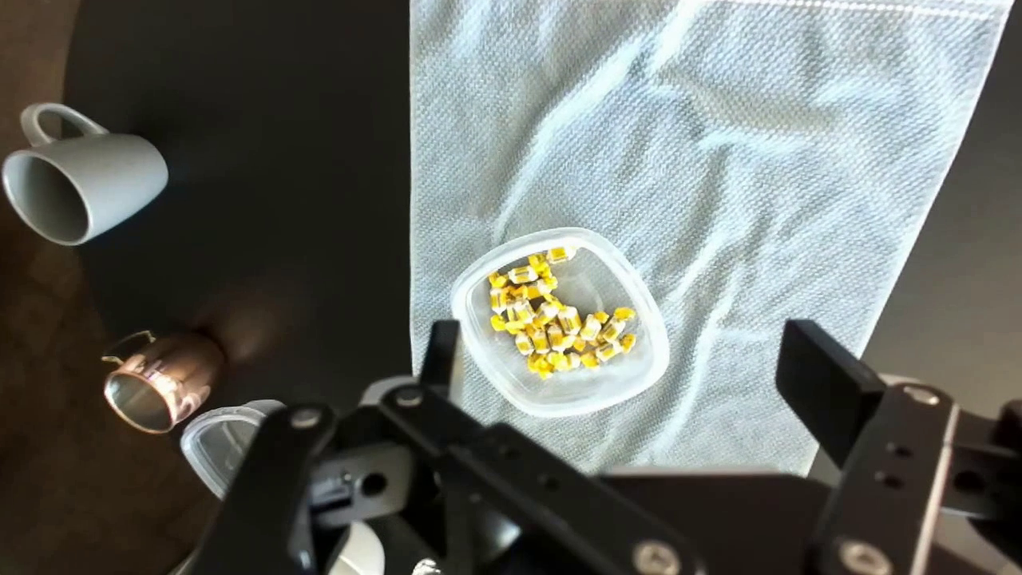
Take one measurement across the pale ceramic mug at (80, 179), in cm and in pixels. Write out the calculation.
Physical size ≈ 12.0 cm
Endpoints: (54, 242), (103, 127)
Size in pixels = √((103 - 54)² + (242 - 127)²) = 125 px
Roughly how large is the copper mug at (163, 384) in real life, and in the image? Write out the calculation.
Physical size ≈ 11.1 cm
Endpoints: (162, 434), (165, 336)
Size in pixels = √((165 - 162)² + (434 - 336)²) = 98 px
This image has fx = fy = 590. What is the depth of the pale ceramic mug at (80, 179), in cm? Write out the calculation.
Depth = focal length · physical size / size in pixels = 590 · 12.0 / 125 = 56.6 cm
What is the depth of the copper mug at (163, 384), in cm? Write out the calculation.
Depth = focal length · physical size / size in pixels = 590 · 11.1 / 98 = 66.8 cm
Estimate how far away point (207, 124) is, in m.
0.563
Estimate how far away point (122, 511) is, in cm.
261.0
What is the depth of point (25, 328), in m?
2.174
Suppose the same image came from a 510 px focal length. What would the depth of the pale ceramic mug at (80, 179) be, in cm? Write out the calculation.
Depth = focal length · physical size / size in pixels = 510 · 12.0 / 125 = 49.0 cm
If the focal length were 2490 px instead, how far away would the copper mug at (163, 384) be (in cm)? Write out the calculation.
Depth = focal length · physical size / size in pixels = 2490 · 11.1 / 98 = 282.0 cm
